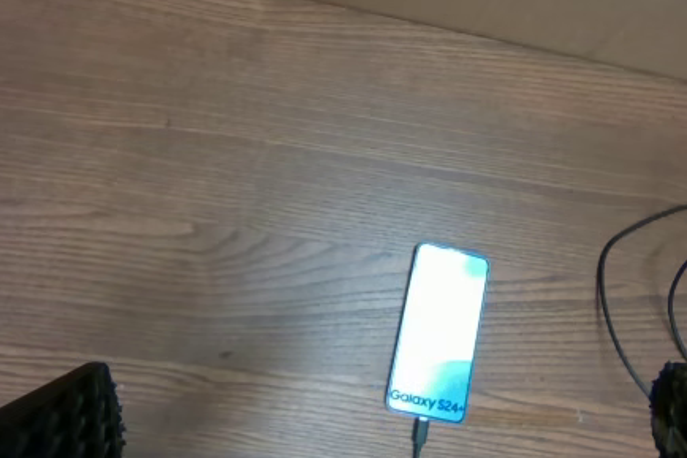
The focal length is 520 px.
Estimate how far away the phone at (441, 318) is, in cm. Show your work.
True size ≈ 15.7 cm
Opposite edges: (423, 416), (455, 249)
Apparent size = √((455 − 423)² + (416 − 249)²) = 170 px
Depth = focal length × true size ÷ apparent size = 520 × 15.7 ÷ 170 = 48.0 cm
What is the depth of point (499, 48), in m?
0.578
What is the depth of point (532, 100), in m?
0.572
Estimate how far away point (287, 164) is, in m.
0.499
